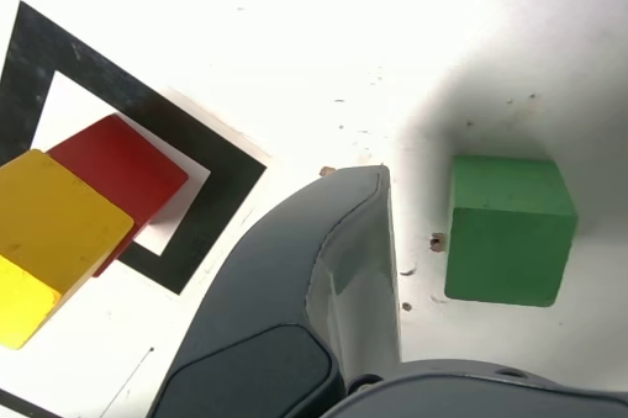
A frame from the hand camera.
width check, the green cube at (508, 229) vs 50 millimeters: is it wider Nope.
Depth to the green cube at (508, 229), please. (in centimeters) 15.8
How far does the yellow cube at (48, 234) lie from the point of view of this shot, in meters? 0.148
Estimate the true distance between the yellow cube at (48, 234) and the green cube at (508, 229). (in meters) 0.145
